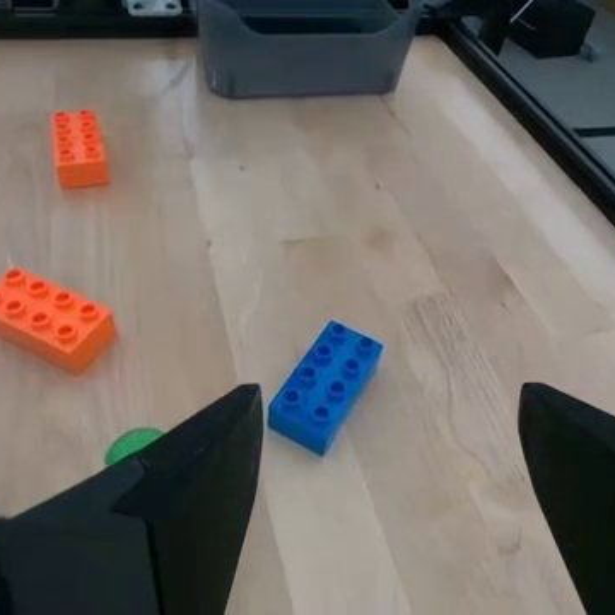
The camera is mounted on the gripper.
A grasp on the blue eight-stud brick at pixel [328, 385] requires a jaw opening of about 0.033 meters.
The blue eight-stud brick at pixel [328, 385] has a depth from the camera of 0.261 meters.
